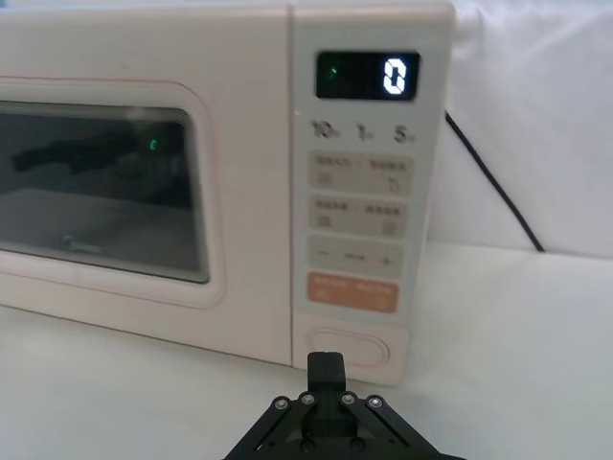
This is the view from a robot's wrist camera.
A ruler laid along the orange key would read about 0.058 m.
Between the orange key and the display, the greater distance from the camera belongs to the orange key.
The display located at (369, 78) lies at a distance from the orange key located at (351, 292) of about 0.128 m.
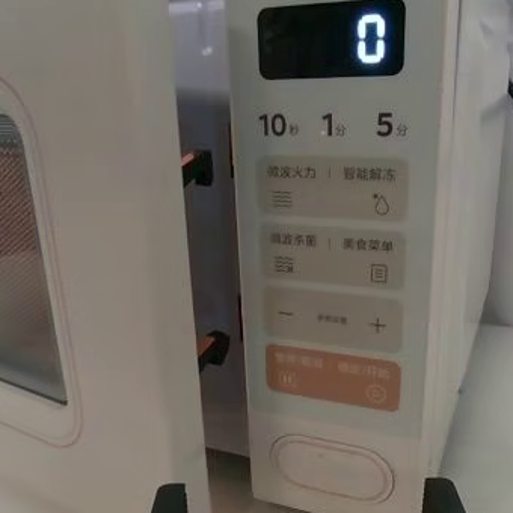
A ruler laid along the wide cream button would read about 0.057 m.
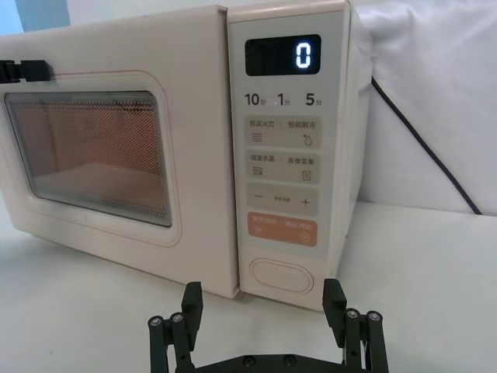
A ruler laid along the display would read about 0.051 m.
